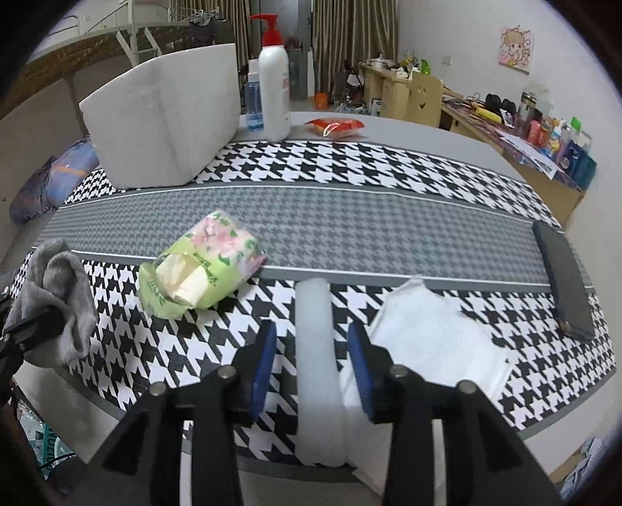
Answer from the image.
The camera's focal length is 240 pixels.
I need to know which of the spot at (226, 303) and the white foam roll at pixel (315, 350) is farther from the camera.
The spot at (226, 303).
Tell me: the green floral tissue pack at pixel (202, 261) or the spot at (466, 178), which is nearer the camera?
The green floral tissue pack at pixel (202, 261).
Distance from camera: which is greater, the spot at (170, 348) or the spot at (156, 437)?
The spot at (170, 348).
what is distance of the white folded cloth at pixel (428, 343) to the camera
12.9 cm.
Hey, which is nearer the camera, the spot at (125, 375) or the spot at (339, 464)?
The spot at (339, 464).
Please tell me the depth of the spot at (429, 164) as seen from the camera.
28.0 cm.
